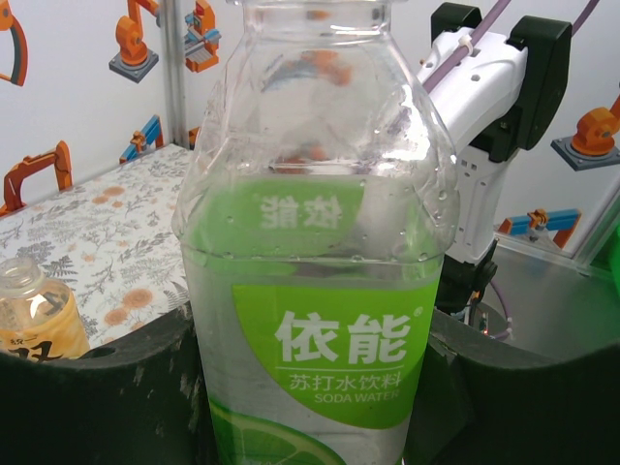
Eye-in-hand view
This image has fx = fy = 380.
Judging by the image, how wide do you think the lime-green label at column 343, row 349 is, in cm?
3.9 centimeters wide.
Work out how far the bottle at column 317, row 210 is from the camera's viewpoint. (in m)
Somewhere near 0.075 meters.
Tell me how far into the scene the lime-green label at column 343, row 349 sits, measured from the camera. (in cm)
About 8.4 centimeters.
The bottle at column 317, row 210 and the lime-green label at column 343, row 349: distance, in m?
Roughly 0.032 meters in a straight line.
